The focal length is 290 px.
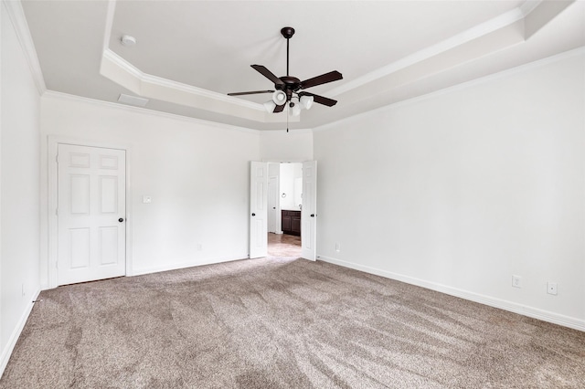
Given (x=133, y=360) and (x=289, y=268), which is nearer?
(x=133, y=360)

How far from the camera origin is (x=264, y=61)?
3693 mm

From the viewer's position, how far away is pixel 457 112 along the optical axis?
3.78 meters

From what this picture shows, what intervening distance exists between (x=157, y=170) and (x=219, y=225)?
1523mm

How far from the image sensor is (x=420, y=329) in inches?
112

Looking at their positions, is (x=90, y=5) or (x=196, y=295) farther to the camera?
(x=196, y=295)

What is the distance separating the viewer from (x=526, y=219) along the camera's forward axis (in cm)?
321

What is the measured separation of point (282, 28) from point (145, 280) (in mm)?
3913

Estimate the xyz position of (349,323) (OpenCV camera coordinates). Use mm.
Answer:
(581, 1315, 2971)

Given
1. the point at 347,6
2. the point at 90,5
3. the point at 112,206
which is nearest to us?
the point at 90,5

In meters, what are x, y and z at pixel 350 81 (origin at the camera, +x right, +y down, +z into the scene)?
(0.87, -1.69, 4.37)

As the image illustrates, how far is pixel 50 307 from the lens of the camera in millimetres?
3305

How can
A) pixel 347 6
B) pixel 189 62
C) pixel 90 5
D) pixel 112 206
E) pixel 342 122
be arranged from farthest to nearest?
pixel 342 122
pixel 112 206
pixel 189 62
pixel 347 6
pixel 90 5

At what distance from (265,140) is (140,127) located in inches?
94.3

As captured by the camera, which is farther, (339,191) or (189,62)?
(339,191)

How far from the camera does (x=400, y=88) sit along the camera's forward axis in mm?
3828

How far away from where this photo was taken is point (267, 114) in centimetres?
554

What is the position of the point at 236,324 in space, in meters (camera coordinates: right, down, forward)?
(-0.56, 1.31, 2.93)

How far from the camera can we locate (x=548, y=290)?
10.0ft

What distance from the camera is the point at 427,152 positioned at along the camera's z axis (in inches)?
162

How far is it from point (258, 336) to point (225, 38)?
306 cm

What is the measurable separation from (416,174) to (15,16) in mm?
4552

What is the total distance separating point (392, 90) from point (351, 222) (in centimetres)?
233
